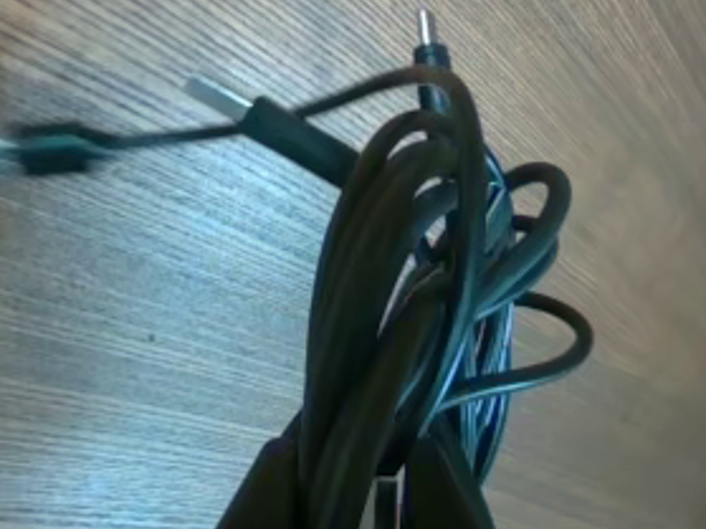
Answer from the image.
How far into the scene is pixel (330, 401), counting from the camera (meters)? -> 0.090
Estimate the distance from the camera to pixel (441, 520). Report lengths in meters. -> 0.074
In three-dimensional space, how far apart are pixel (441, 520) and the slim plug @ (39, 148) (meters)? -> 0.166
